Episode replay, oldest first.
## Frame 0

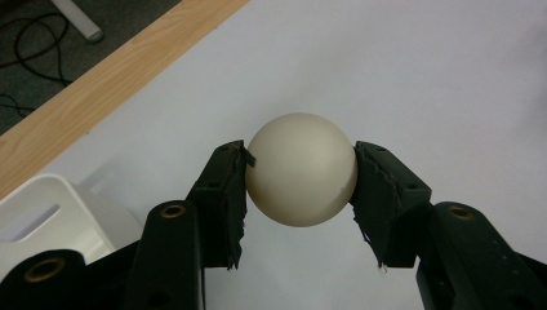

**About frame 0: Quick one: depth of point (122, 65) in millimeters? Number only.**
371

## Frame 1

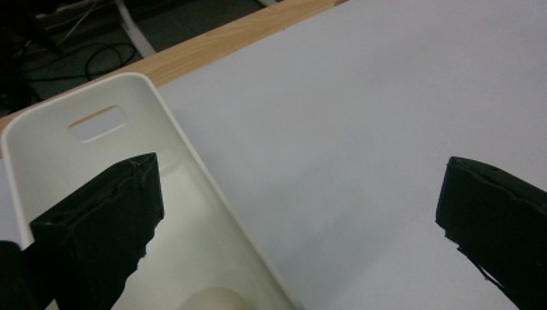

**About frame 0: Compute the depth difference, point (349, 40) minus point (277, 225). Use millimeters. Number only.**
76

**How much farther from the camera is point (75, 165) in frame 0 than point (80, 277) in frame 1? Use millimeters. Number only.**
238

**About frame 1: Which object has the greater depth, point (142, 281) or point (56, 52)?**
point (56, 52)

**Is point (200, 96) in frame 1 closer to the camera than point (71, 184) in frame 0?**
no

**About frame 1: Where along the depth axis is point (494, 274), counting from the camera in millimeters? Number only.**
69

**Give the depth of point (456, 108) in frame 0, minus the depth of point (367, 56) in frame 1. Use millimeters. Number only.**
-62

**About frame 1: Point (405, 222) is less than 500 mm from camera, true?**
yes

